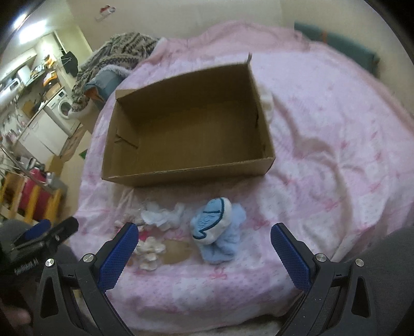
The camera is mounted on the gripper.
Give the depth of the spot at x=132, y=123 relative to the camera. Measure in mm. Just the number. 340
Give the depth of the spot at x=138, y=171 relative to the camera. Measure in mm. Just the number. 342
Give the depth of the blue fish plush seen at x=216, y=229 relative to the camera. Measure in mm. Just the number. 178
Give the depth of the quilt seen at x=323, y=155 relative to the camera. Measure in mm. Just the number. 248
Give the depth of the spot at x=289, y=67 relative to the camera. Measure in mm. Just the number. 480
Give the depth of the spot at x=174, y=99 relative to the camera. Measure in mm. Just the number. 311
